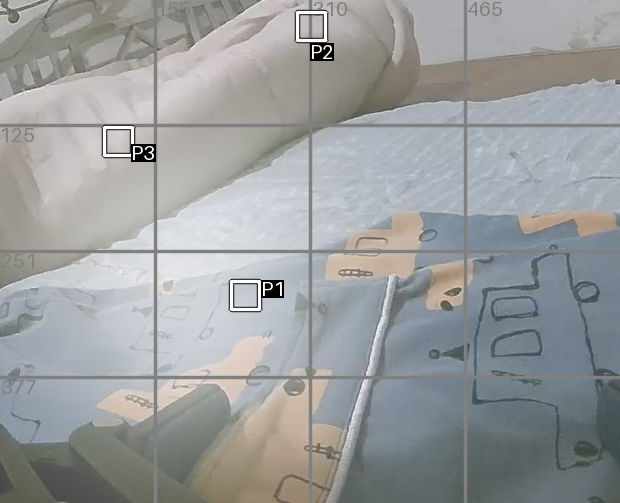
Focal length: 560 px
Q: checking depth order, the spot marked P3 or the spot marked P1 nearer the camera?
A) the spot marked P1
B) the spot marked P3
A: A
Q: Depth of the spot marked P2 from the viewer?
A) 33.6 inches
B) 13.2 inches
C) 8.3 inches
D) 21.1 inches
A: A
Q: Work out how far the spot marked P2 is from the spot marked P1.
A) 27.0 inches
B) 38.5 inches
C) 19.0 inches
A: A
